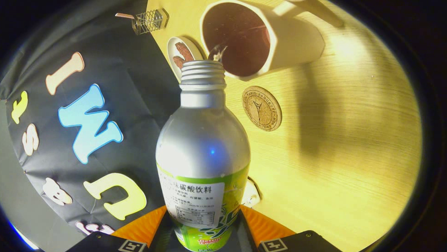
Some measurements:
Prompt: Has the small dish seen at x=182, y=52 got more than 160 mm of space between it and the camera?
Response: Yes.

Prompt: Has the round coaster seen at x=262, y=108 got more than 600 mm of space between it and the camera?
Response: No.

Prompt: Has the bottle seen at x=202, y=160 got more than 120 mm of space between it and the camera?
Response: No.

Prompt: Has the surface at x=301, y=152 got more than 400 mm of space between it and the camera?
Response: No.

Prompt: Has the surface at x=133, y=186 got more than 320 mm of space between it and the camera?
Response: Yes.

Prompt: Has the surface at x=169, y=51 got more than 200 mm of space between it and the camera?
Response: Yes.

